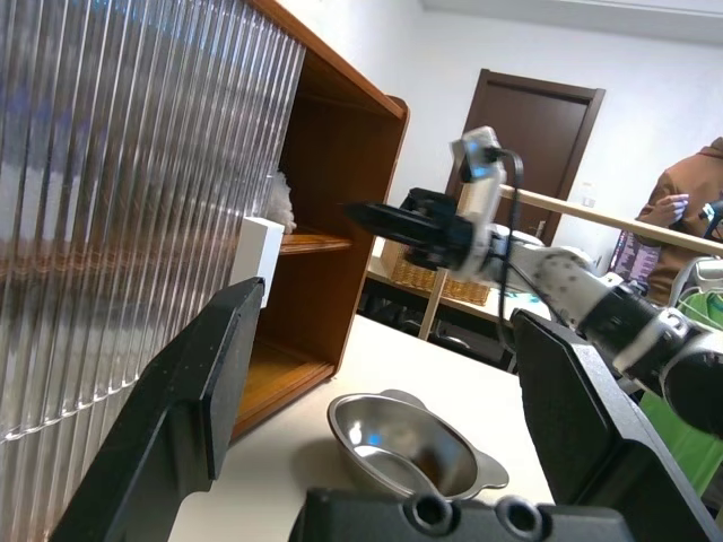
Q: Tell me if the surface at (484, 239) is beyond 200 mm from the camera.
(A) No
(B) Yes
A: B
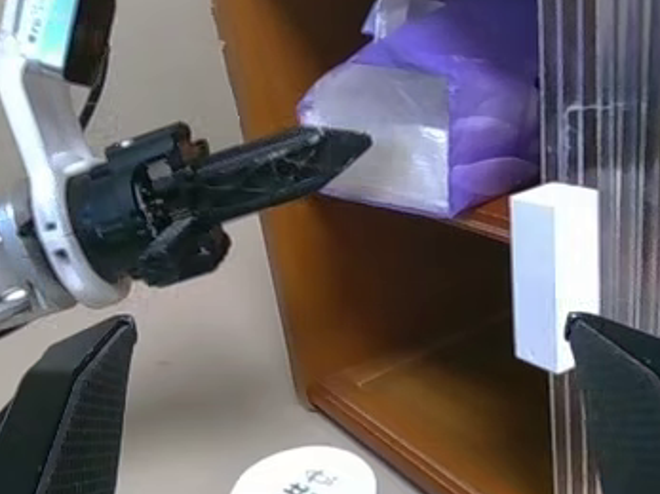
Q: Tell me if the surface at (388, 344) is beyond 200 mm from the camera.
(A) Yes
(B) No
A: A
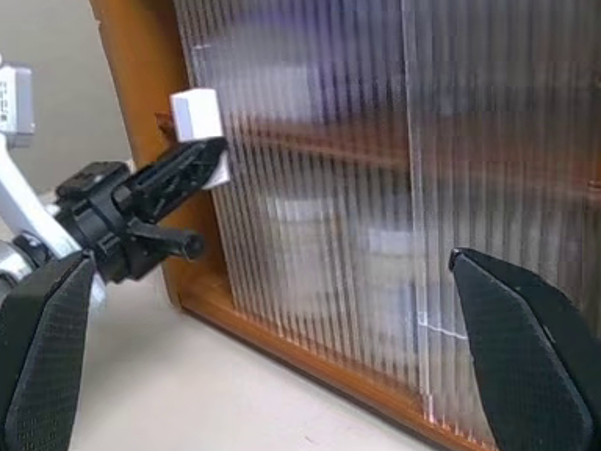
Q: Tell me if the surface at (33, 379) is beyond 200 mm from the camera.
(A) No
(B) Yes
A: A
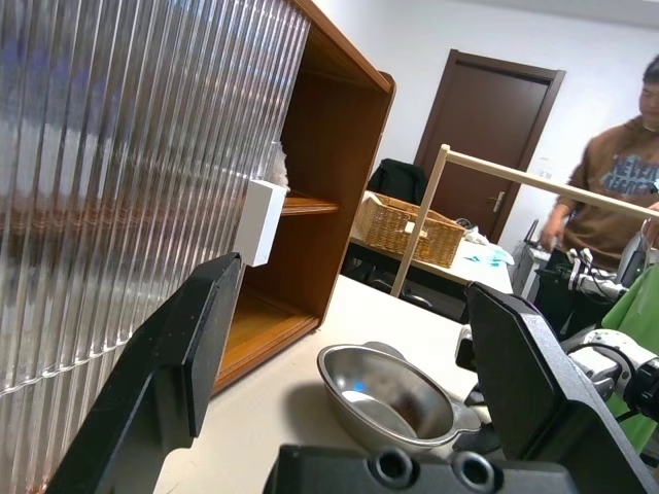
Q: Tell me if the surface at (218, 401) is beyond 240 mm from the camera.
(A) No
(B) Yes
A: B
